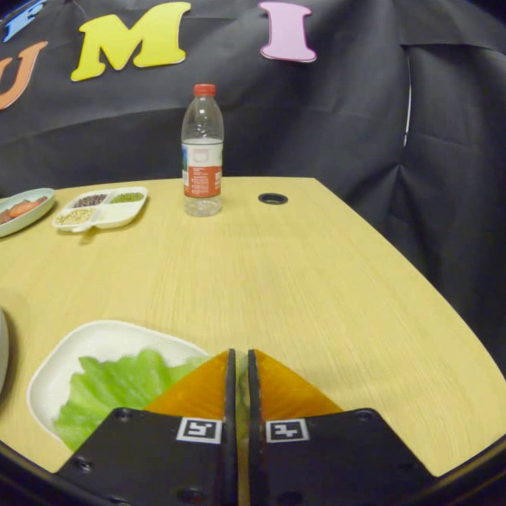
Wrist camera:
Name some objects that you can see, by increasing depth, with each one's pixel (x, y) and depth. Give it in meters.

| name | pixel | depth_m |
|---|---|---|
| clear plastic bottle | [202, 128] | 0.327 |
| white divided dish | [106, 215] | 0.368 |

